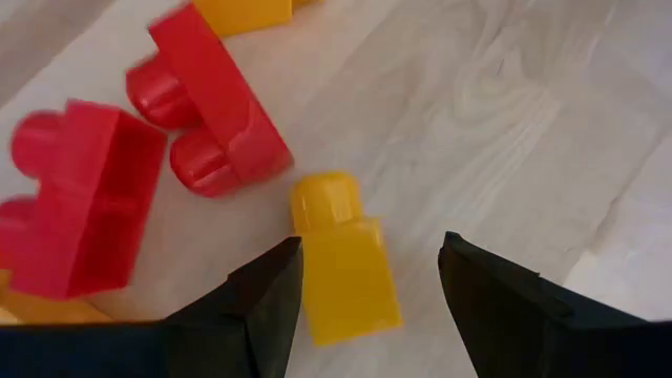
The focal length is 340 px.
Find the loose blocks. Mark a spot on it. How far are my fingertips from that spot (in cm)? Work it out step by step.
Where the fingertips would meet: at (371, 249), depth ≈ 10.9 cm
Loose blocks: at (336, 257), depth ≈ 11.5 cm
Forward = object depth − fingertip depth = 11.5 − 10.9 = 0.6 cm
Right of the fingertips ≈ -1.1 cm
Down from the fingertips ≈ 0.4 cm
Distance = √(forward² + right² + down²) = √(0.6² + (-1.1)² + 0.4²) = 1.3 cm
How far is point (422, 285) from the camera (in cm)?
14.9
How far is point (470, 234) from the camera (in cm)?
15.5
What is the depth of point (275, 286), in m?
0.072
